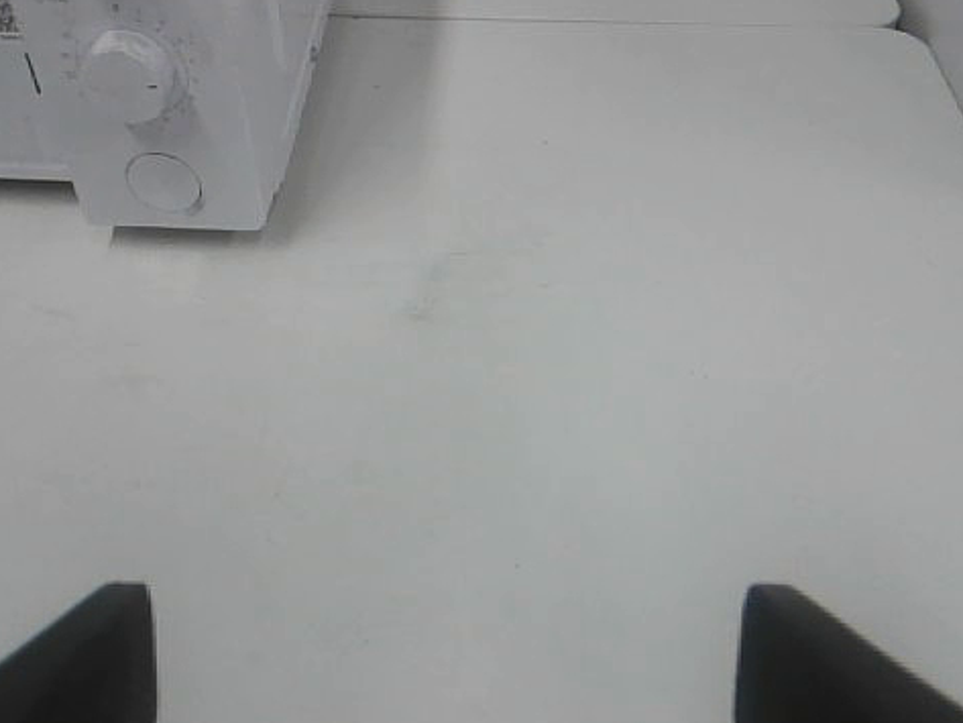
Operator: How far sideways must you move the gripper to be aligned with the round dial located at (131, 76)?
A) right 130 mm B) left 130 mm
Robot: B) left 130 mm
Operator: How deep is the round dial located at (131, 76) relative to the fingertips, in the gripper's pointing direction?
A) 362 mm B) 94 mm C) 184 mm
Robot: A) 362 mm
